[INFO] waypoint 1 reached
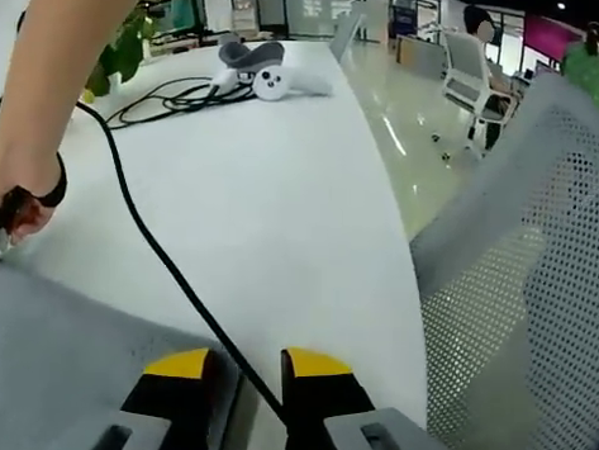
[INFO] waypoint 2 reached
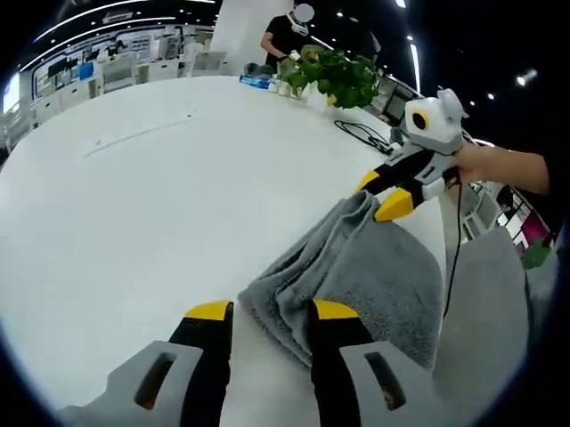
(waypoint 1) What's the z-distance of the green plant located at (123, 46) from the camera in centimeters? about 33.7 centimeters
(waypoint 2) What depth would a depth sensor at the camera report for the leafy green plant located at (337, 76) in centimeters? about 50.1 centimeters
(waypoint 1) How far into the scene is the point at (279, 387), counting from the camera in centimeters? about 12.2 centimeters
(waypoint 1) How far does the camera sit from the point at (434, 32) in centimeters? about 411.6 centimeters
